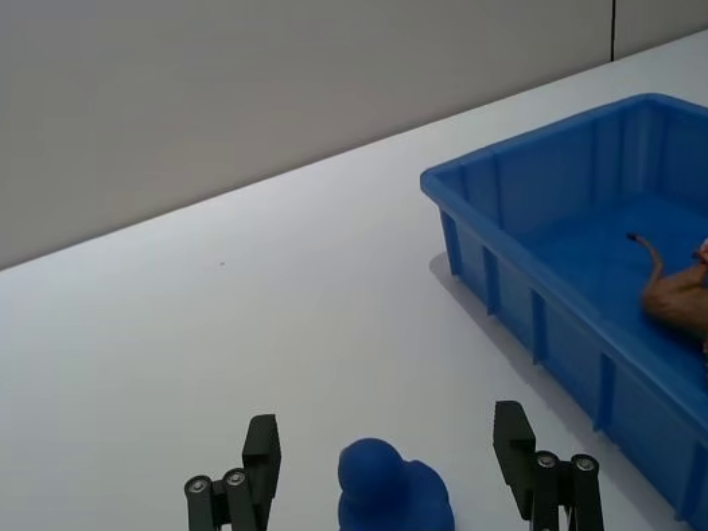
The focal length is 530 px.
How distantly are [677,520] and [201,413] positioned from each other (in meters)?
0.221

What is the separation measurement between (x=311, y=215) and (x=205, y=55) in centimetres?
18.1

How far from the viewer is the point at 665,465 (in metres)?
0.196

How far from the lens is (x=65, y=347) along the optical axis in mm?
356

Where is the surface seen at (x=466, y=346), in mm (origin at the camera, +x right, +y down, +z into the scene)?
(62, 44, 293)

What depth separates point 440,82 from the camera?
56.3 cm

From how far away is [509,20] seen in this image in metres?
0.555

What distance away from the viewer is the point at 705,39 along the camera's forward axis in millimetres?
610

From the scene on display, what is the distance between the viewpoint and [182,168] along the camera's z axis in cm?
51.3

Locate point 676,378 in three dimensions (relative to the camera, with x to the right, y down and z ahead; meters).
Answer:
(0.104, 0.036, 0.170)

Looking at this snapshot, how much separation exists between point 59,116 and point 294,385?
341 mm

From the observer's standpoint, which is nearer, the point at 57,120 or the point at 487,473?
the point at 487,473

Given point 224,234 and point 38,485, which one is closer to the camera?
point 38,485

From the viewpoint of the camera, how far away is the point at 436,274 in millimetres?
350

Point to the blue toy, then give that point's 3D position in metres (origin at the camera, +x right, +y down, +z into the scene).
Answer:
(389,489), at (0.012, 0.075, 0.180)

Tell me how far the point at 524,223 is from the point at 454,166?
72 millimetres

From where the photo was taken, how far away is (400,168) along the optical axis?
0.485 m

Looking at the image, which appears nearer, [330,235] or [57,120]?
[330,235]

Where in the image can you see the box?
[557,323]
